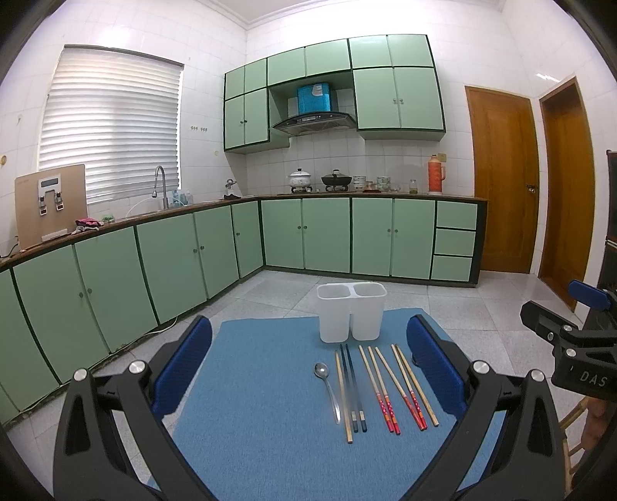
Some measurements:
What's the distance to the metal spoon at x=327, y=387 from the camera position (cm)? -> 39.0 cm
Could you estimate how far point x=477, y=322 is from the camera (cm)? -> 126.4 cm
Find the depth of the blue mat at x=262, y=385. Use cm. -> 39.6 cm
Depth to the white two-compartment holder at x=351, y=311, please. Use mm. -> 501 mm
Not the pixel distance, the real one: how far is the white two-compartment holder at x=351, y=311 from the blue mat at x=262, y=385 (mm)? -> 245 mm
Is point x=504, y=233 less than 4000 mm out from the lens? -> yes
